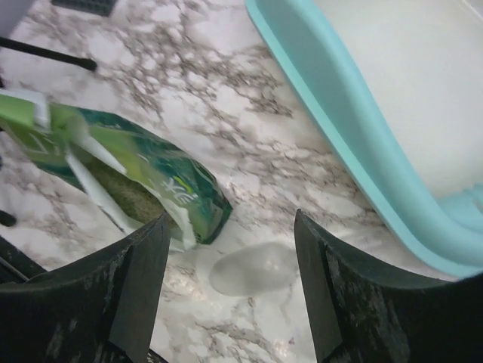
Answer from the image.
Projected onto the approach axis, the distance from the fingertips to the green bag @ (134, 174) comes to 64 millimeters.
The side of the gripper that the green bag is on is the left.
